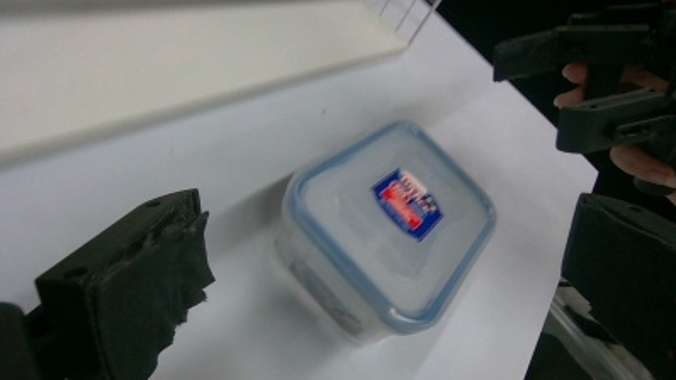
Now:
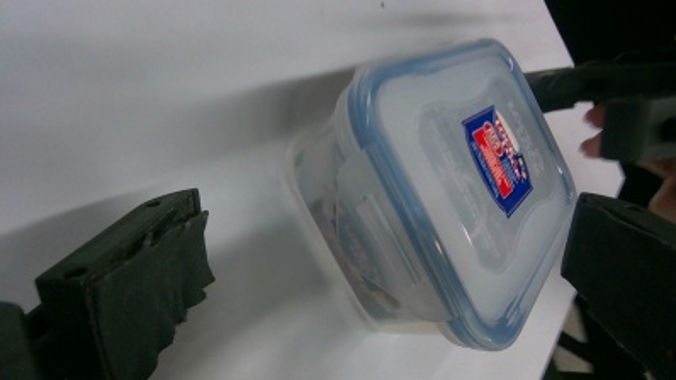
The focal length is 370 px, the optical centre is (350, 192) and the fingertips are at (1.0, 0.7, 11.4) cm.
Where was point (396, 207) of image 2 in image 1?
[327, 256]
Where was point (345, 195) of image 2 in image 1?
[299, 255]
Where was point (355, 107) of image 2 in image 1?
[290, 203]
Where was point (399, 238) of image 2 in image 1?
[334, 275]
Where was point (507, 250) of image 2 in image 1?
[421, 263]
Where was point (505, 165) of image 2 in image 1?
[413, 206]
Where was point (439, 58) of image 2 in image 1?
[348, 153]
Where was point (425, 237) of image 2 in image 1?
[350, 269]
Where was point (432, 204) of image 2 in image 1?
[352, 248]
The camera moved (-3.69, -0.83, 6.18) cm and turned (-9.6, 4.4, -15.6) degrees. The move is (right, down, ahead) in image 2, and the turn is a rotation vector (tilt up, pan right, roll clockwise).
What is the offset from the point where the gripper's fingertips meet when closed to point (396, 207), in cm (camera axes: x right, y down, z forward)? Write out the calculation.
Match in image 1: (327, 256)
Lens distortion: small
Without the rotation = (327, 256) rotated by (9.6, -4.4, 15.6) degrees = (291, 182)
Parallax in x = 291 - 396 = -105 px
Pixels from centre = 291 - 350 = -59 px
Depth = (focal length * move right - pixels from centre * move ahead) / parallax = (370 * (-3.69) - (-59) * 6.18) / (-105) = (-1365.3 - (-364.62)) / (-105) = -1000.68 / (-105) = 9.5 cm
Right of the camera = (x - centre x) * depth / focal length = (396 - 350) * 9.5 / 370 = 1.2 cm
Down from the camera = (y - centre y) * depth / focal length = (207 - 192) * 9.5 / 370 = 0.4 cm
From the fingertips = (right, down, depth) - fingertips = (1.2, 0.4, 9.5) - (1.0, 0.7, 11.4) = (0.2, -0.3, -1.9) cm
Is that point where the fingertips would close? yes
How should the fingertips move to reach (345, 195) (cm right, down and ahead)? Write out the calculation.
Match in image 1: (299, 255)
Lens distortion: small
Without the rotation = (299, 255) rotated by (9.6, -4.4, 15.6) degrees = (264, 174)
Parallax in x = 264 - 345 = -81 px
Pixels from centre = 264 - 350 = -86 px
Depth = (focal length * move right - pixels from centre * move ahead) / parallax = (370 * (-3.69) - (-86) * 6.18) / (-81) = (-1365.3 - (-531.48)) / (-81) = -833.82 / (-81) = 10.3 cm
Right of the camera = (x - centre x) * depth / focal length = (345 - 350) * 10.3 / 370 = -0.1 cm
Down from the camera = (y - centre y) * depth / focal length = (195 - 192) * 10.3 / 370 = 0.1 cm
From the fingertips = (right, down, depth) - fingertips = (-0.1, 0.1, 10.3) - (1.0, 0.7, 11.4) = (-1.1, -0.6, -1.1) cm
Is that point where the fingertips would close? yes
